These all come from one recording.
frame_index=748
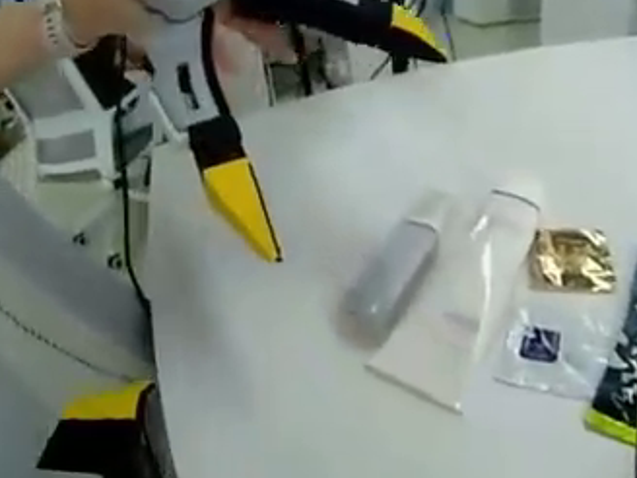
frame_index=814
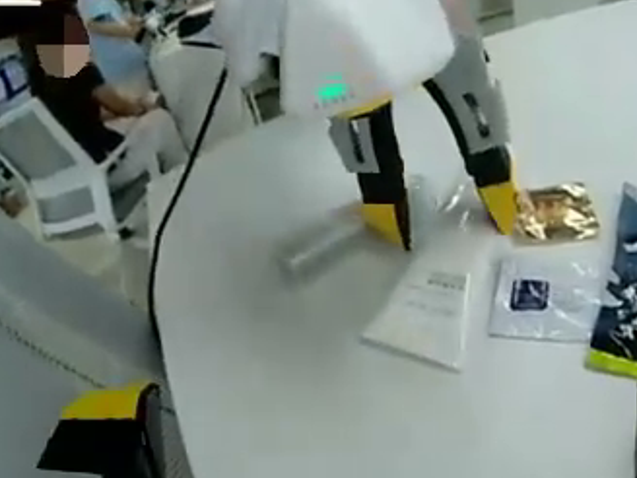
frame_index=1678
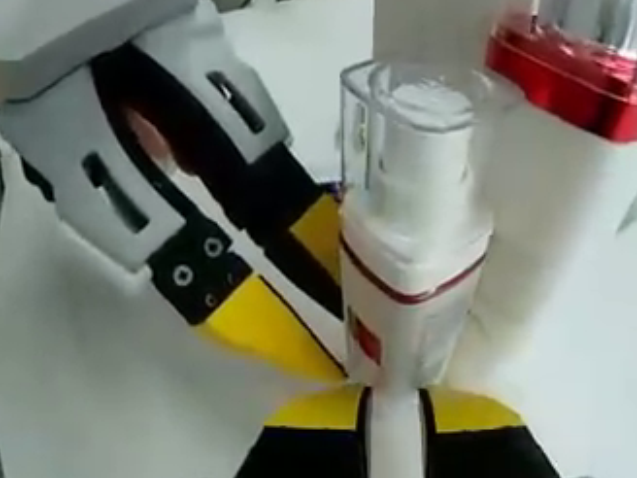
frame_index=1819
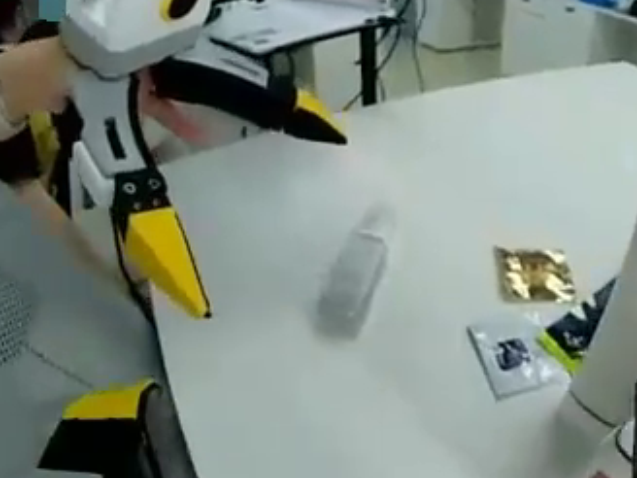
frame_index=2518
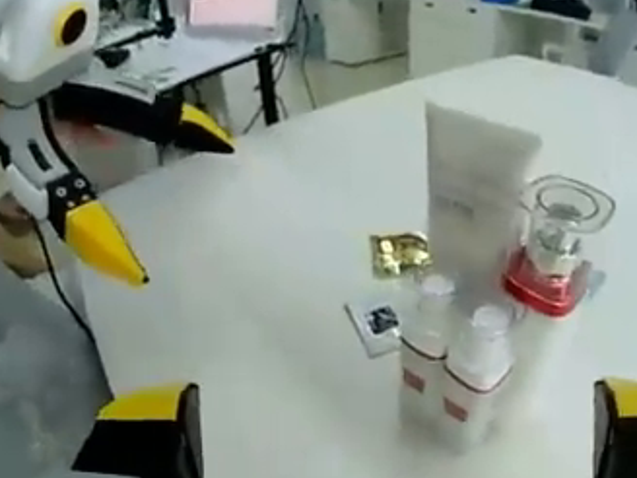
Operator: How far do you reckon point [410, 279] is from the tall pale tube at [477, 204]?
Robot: Around 0.183 m.
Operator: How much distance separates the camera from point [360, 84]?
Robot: Around 3.110 m.
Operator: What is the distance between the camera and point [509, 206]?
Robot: Around 0.170 m.
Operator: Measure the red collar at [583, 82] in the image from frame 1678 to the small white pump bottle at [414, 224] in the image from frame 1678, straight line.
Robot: Around 0.042 m.
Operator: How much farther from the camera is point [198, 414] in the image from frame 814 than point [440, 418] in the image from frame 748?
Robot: 0.035 m.
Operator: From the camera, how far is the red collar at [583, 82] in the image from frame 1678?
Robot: Around 0.057 m.
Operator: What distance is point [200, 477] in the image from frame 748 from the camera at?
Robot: Around 0.195 m.
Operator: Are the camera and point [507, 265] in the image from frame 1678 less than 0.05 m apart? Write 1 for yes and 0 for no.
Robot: 0
